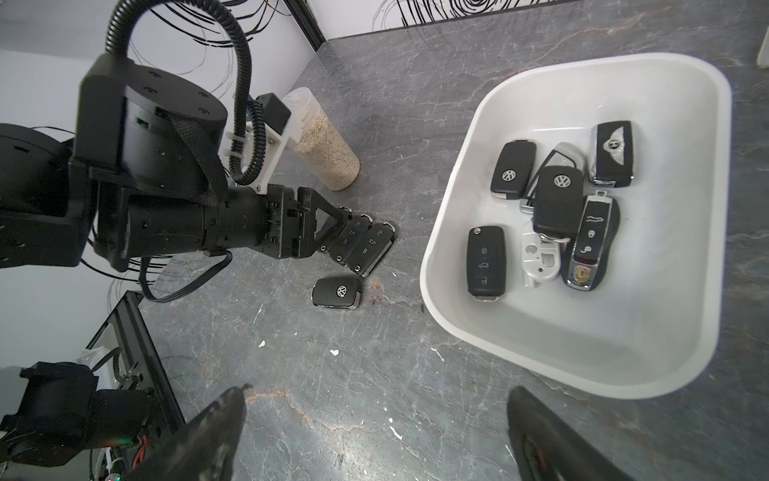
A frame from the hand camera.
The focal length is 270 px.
Bucketing x into two bins where bin 0 is the left half, which does the silver logo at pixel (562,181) fall in, column 1 or column 0?
A: column 0 B: column 1
Answer: B
Starting a slow upward pan at the bottom of the picture, which would a viewer see before the other: the black flip key at pixel (487,259) or the silver logo?
A: the black flip key B: the silver logo
Answer: A
If this image loads line by line from the bottom up, which of the silver logo or the black flip key at pixel (487,259) appears on screen first?
A: the silver logo B: the black flip key
Answer: B
If the camera rolled a half turn around its lens axis, which side of the image would the silver logo be on, right or left?
A: left B: right
Answer: A
